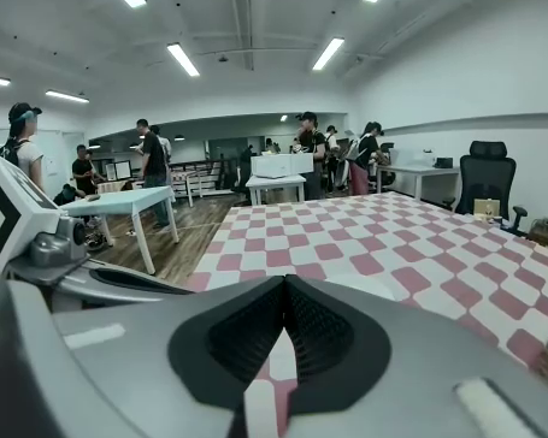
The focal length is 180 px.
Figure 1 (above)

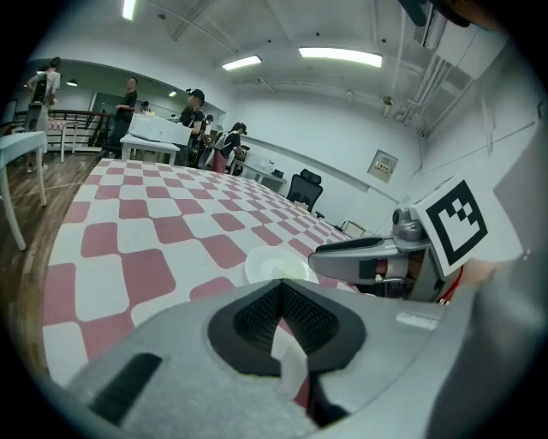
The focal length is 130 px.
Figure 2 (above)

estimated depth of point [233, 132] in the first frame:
468 cm.
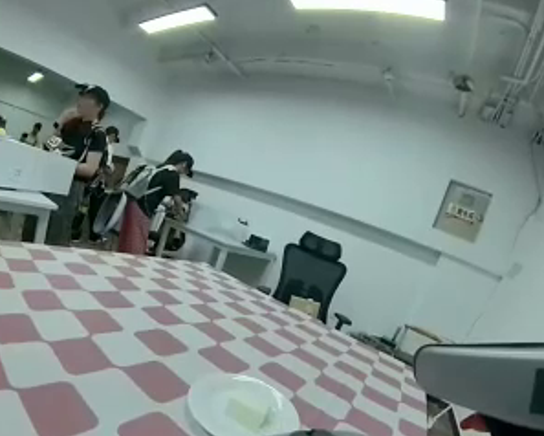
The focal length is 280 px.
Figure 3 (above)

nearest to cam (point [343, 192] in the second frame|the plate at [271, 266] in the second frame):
The plate at [271, 266] in the second frame.
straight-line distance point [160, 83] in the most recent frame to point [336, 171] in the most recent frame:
361 cm.
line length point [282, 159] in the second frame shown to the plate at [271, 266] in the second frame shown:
327 cm.
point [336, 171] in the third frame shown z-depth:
320 cm.
